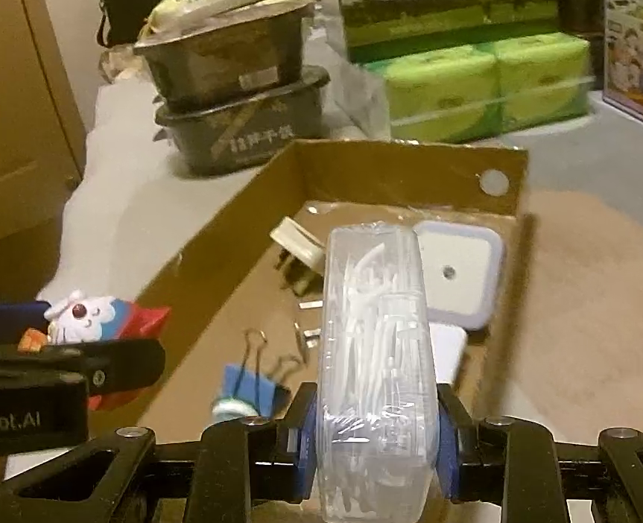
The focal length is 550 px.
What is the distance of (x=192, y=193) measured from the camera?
602mm

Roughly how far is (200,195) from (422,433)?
20.36 inches

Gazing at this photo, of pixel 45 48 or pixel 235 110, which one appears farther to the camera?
pixel 45 48

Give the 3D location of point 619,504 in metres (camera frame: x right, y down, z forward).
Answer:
(0.043, 0.036, 0.068)

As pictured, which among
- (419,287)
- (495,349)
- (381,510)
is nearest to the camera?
(381,510)

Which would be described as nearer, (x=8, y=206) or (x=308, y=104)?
(x=308, y=104)

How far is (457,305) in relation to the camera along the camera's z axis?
1.086ft

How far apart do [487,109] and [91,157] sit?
0.58 metres

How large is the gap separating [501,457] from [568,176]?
0.47 m

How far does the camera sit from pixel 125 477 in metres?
0.08

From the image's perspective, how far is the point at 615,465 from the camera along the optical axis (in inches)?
2.88

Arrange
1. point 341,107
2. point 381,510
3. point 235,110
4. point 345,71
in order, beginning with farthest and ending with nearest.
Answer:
point 341,107 > point 345,71 > point 235,110 > point 381,510

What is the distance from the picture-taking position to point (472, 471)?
0.294 feet

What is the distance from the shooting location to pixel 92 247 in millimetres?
551

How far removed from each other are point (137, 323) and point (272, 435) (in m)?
0.12

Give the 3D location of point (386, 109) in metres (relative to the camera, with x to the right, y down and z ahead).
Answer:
(0.064, -0.154, 0.549)

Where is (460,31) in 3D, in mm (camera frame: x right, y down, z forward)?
(153, -260, 578)

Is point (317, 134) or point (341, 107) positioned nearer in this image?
point (317, 134)

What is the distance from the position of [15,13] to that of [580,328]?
172.4 centimetres

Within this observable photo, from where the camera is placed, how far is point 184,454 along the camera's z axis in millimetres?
92

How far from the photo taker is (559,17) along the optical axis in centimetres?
59.0

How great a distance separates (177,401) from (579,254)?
12.17 inches

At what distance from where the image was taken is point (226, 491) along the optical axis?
74 mm
